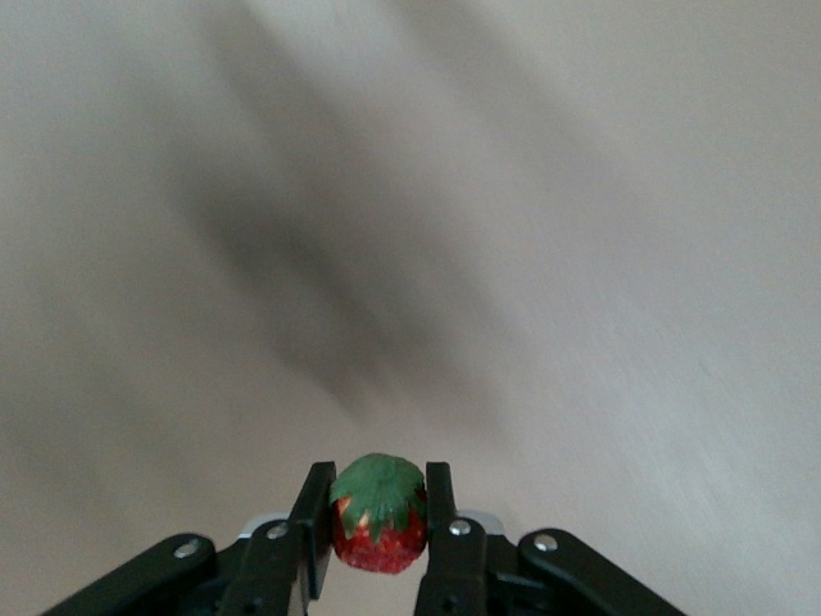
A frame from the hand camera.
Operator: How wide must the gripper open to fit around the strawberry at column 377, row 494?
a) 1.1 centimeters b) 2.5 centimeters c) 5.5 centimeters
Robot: b
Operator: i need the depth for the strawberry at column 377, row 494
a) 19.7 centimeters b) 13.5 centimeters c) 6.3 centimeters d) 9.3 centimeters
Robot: b
